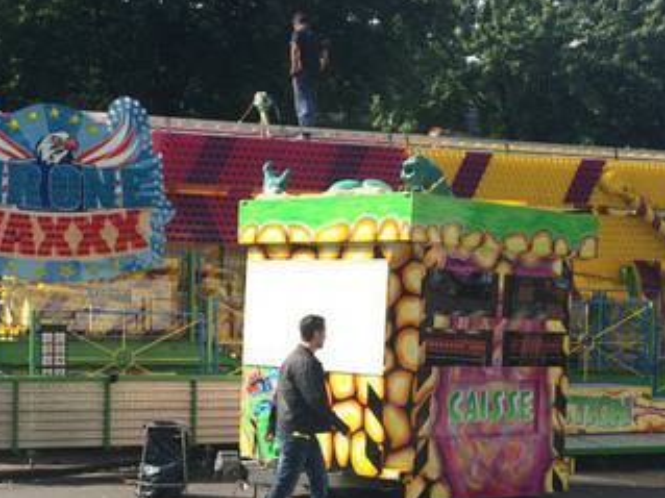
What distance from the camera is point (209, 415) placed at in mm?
14280

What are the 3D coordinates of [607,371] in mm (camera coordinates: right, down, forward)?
(3535, 1593, 16746)

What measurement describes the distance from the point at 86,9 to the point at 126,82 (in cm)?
179

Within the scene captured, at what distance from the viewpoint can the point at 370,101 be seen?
31.6m

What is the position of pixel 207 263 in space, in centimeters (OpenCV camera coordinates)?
(-155, 18, 1560)

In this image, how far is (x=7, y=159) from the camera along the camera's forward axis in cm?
1387

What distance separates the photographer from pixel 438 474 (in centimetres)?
1110

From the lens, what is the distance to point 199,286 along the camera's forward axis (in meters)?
15.5

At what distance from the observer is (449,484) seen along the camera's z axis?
441 inches

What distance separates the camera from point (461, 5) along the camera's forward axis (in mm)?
34048

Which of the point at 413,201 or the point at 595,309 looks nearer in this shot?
the point at 413,201

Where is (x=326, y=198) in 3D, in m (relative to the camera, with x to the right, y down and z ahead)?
(-0.06, -0.45, 11.49)

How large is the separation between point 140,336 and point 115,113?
263 cm

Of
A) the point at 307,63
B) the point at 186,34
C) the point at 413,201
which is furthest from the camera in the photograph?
the point at 186,34

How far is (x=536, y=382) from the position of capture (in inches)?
473

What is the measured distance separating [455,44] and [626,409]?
68.4ft

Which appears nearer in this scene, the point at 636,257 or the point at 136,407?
the point at 136,407

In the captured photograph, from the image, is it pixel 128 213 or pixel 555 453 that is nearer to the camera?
pixel 555 453

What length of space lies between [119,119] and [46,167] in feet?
3.48

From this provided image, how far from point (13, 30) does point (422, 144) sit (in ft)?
45.4

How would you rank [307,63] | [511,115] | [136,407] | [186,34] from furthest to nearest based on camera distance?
[511,115], [186,34], [307,63], [136,407]

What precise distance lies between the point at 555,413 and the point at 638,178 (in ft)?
22.1

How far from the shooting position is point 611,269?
18.0 m
